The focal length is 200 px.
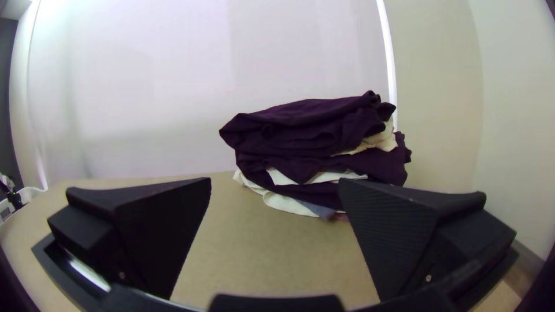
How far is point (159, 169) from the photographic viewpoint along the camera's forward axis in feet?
2.057

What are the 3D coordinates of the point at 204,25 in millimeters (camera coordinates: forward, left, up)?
(545, 238, 346)

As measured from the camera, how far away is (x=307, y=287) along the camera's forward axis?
0.170 m

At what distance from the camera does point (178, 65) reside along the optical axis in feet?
1.863

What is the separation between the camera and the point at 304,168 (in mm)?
301

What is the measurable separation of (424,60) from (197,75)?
72.8 cm

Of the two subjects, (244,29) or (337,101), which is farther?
(244,29)

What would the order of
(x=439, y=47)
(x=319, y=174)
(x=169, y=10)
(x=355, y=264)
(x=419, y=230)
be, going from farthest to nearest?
(x=169, y=10) > (x=439, y=47) > (x=319, y=174) > (x=355, y=264) > (x=419, y=230)

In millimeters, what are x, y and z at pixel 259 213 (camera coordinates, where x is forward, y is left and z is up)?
(336, 34, -146)

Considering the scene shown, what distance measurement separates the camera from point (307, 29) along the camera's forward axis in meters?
0.583

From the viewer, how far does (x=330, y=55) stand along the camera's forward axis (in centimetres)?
61.3

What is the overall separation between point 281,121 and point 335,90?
38.3cm

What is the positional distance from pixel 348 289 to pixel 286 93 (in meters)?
0.560

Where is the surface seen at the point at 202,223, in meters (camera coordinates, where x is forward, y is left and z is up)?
(0.309, 0.134, -0.161)

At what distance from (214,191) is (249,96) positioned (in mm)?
320

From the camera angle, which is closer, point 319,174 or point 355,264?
point 355,264

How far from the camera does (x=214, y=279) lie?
187mm

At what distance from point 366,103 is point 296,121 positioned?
0.381 ft

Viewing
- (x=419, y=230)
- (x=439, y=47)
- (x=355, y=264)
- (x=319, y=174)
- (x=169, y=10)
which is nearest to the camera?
(x=419, y=230)

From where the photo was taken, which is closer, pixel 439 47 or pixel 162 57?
pixel 439 47

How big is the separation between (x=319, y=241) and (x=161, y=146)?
60.7 cm

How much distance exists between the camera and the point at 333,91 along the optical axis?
25.35 inches

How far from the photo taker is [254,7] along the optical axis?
1.796ft
